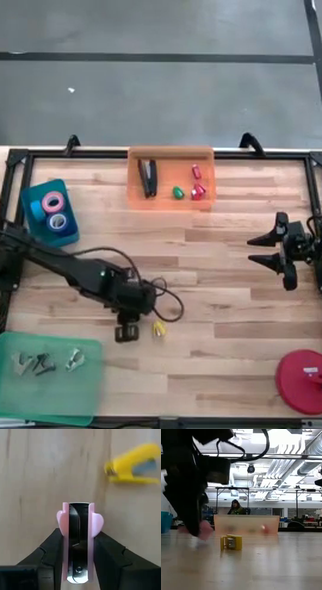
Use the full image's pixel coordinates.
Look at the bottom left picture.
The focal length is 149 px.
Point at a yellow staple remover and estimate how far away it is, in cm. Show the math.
Position in the image: (134, 466)
Opposite edges: (106, 463), (155, 463)
Size in pixels = 155 − 106 = 49 px
Real size ≈ 3.6 cm
Depth = focal length × real size ÷ size in pixels = 149 × 3.6 ÷ 49 = 10.9 cm
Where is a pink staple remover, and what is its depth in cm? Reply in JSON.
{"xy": [79, 528], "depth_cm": 9.6}
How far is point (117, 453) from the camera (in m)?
0.12
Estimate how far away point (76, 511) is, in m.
0.10
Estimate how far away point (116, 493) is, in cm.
12.5
